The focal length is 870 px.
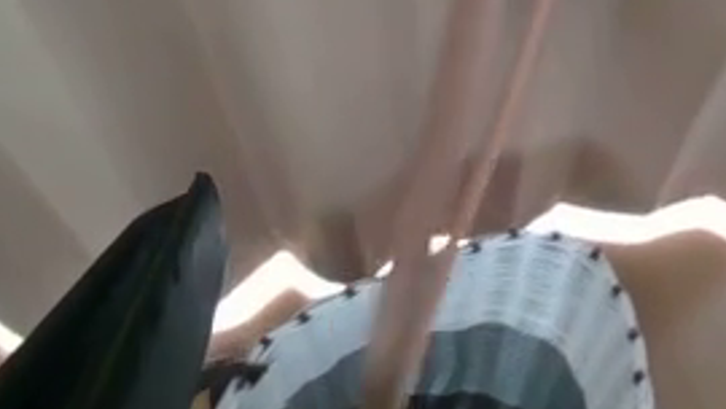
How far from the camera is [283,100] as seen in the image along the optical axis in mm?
774

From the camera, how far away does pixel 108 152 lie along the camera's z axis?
0.759 meters

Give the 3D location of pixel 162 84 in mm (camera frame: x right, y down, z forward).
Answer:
(-149, -90, 700)

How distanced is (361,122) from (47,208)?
0.285 m

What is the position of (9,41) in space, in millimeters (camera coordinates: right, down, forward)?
(-224, -104, 605)

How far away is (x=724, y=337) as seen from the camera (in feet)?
3.350

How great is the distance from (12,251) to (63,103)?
9.33 inches

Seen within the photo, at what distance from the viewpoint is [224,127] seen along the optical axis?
78.4 centimetres

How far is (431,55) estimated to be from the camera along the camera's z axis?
0.763 meters

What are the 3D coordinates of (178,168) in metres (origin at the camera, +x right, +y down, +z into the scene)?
(-0.160, -0.031, 0.812)

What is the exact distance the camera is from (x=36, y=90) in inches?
25.84

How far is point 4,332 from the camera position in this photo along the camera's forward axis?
1.005 metres

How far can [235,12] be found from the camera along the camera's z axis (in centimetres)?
65.3

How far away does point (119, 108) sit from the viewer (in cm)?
70.7
